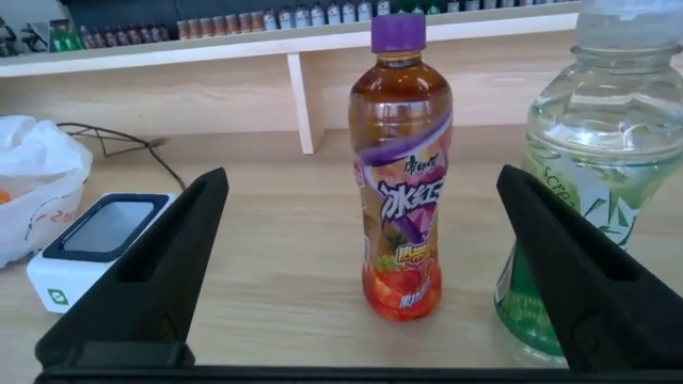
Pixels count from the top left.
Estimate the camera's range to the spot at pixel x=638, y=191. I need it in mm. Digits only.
159

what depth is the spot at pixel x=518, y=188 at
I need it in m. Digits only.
0.109

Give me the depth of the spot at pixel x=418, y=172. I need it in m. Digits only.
0.204

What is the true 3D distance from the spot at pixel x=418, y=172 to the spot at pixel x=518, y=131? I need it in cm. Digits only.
43.2

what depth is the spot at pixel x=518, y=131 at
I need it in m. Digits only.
0.555

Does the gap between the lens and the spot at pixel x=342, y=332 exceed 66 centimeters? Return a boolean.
False

